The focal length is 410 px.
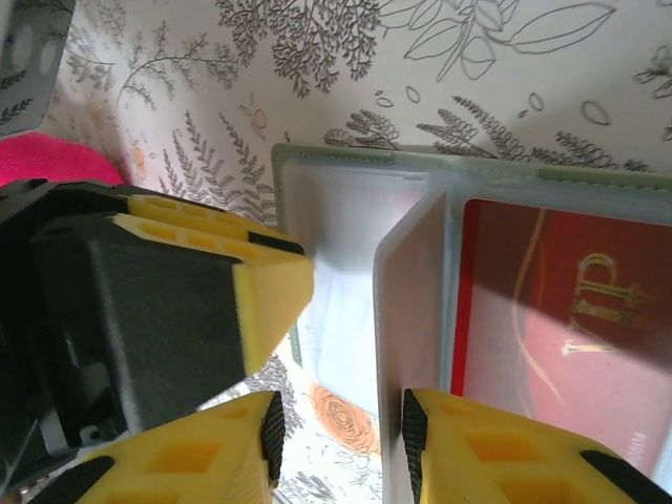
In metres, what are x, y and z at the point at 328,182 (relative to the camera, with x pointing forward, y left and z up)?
(0.151, 0.004, 0.026)

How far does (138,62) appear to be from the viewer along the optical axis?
216 mm

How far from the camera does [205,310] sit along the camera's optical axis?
107mm

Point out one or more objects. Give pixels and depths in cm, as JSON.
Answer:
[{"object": "glossy red plastic card", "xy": [557, 305], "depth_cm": 10.4}]

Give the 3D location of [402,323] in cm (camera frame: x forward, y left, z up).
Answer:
(9.7, -1.5, -1.7)

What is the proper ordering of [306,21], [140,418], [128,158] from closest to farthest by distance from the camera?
[140,418]
[306,21]
[128,158]

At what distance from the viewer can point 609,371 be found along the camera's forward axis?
10.0 cm

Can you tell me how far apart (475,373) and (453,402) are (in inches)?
1.97

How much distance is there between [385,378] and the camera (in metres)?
0.09

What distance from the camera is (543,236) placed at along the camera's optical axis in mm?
102

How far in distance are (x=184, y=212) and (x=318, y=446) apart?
150mm

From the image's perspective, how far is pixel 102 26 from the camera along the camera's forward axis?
23.0 cm

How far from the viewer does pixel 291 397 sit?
22.3 centimetres

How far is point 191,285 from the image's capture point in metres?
0.10

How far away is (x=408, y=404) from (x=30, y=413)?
0.324 ft

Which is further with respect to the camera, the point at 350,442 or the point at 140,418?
the point at 350,442

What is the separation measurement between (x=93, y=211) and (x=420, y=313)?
0.11m
